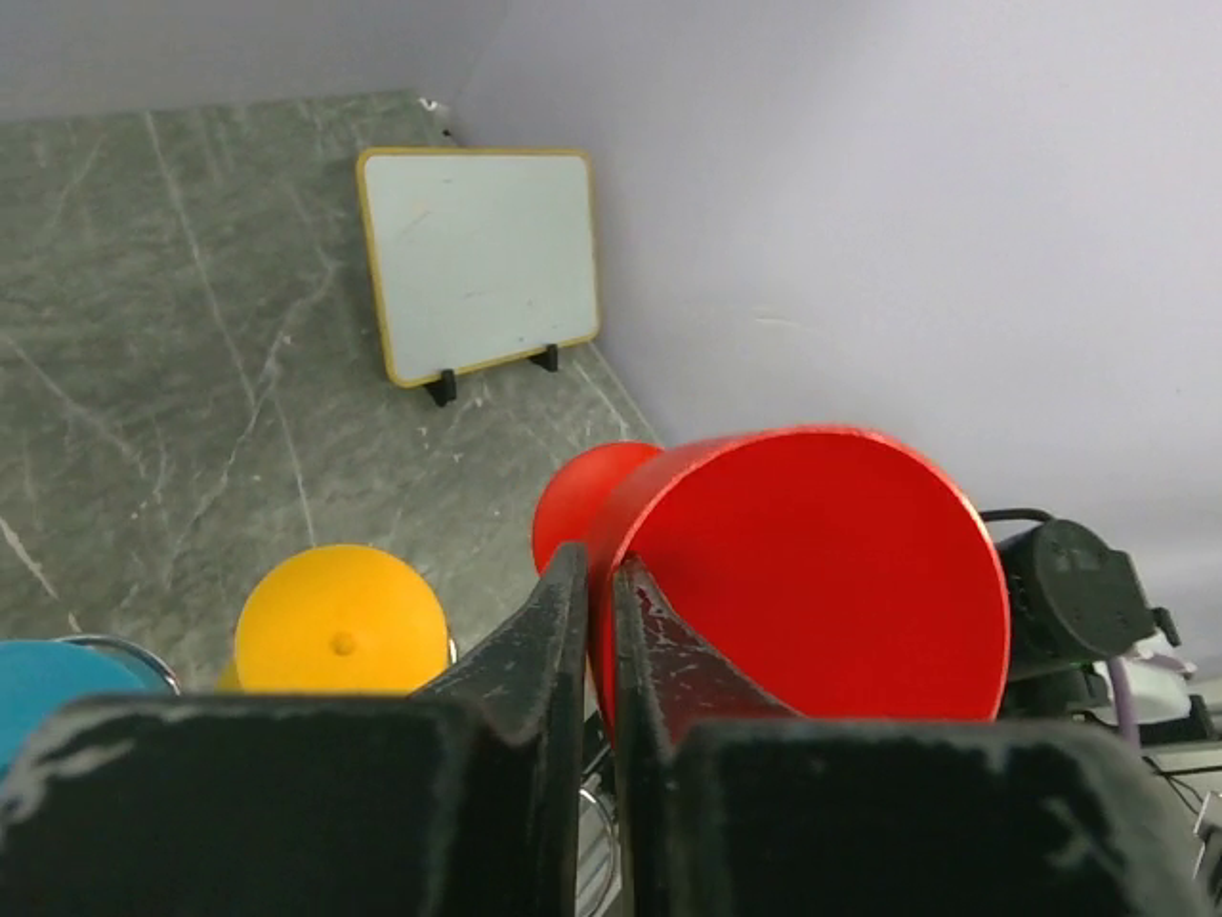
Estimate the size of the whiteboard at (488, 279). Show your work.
Real size: about 20.8 cm
Endpoints: (469, 149), (500, 360)
Apparent size = sqrt((500 - 469)^2 + (360 - 149)^2) = 213 px
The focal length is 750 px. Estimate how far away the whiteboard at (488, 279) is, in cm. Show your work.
Distance = focal length * real size / apparent size = 750 * 20.8 / 213 = 73.2 cm
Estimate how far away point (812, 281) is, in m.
0.774
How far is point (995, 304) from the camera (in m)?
0.686
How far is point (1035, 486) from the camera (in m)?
0.736
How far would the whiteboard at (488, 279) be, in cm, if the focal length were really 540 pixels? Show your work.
Distance = focal length * real size / apparent size = 540 * 20.8 / 213 = 52.7 cm
